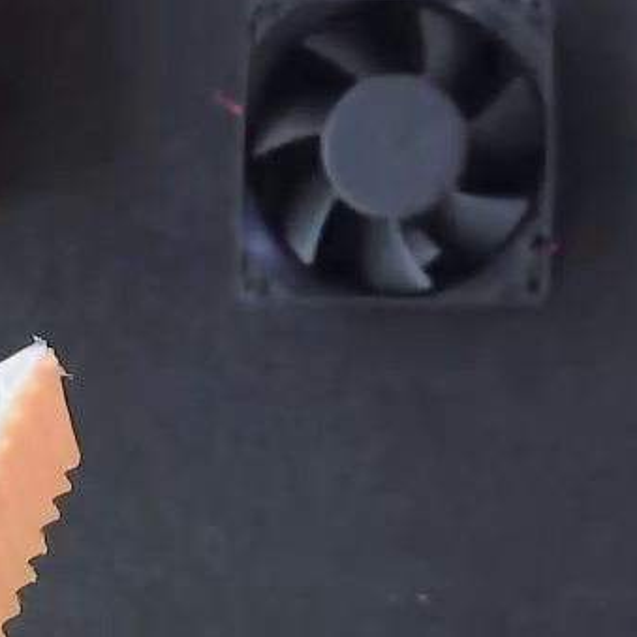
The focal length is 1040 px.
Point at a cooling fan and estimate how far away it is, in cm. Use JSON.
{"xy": [401, 119], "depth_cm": 29.7}
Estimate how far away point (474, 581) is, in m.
0.33
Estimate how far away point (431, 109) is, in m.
0.30
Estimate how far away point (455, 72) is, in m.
0.30
